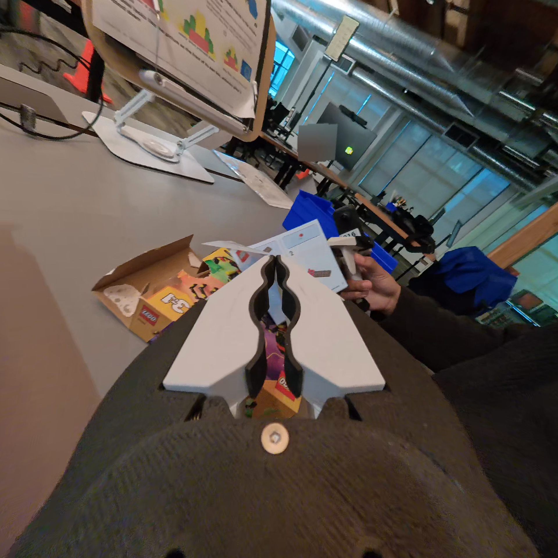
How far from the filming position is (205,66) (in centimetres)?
38.8

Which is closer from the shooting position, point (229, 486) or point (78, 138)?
point (229, 486)

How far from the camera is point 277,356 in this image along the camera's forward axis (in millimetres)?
215

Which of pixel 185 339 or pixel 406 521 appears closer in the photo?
pixel 406 521

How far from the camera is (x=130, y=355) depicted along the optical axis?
0.190 m

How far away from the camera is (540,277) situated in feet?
14.758

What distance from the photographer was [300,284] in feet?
0.347

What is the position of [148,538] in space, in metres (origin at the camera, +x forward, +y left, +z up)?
(0.038, 0.021, -0.042)

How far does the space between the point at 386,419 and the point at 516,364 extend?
14.71 inches

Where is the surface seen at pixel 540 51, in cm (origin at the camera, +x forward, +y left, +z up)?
(284.7, -318.6, 276.2)

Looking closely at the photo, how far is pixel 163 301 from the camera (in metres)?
0.190

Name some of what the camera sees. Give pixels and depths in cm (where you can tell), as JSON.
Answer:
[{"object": "black cable", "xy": [58, 139]}, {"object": "grey table", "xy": [90, 226], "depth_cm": 26.1}, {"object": "white stand", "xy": [196, 103], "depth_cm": 39.2}, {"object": "instruction booklet", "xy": [305, 256], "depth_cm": 31.3}]

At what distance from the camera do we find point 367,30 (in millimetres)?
4102

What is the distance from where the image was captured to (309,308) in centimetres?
9.2

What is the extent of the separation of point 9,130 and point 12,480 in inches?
15.57

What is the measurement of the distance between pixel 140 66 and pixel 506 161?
6.459 metres

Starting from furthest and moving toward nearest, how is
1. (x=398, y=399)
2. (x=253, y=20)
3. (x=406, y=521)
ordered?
(x=253, y=20) → (x=398, y=399) → (x=406, y=521)

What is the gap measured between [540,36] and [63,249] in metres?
4.918
